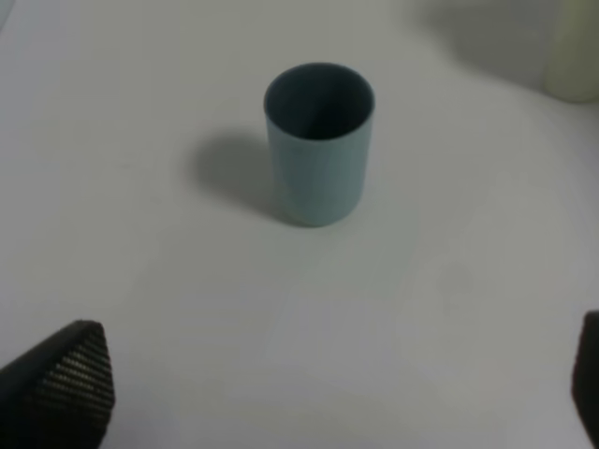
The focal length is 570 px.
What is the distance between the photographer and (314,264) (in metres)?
0.371

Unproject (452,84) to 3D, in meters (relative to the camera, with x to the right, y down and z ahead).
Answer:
(0.119, -0.115, 0.458)

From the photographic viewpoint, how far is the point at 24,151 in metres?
0.432

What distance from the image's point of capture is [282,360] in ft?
1.102

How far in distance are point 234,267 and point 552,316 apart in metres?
0.199

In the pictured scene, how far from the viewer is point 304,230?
1.265 feet

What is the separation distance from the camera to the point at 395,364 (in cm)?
33.2

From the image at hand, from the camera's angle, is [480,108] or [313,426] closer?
[313,426]

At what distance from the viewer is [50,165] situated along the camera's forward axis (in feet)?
1.392

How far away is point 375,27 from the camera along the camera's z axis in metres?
0.500

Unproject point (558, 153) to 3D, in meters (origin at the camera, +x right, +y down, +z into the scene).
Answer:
(0.184, -0.054, 0.416)

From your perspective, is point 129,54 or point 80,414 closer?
point 80,414

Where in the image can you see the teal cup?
(320,140)

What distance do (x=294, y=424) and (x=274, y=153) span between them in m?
0.154

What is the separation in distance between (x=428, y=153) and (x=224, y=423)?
23.5cm

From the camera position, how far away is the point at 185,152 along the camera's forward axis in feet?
1.400

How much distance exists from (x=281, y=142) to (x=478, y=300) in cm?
15.7
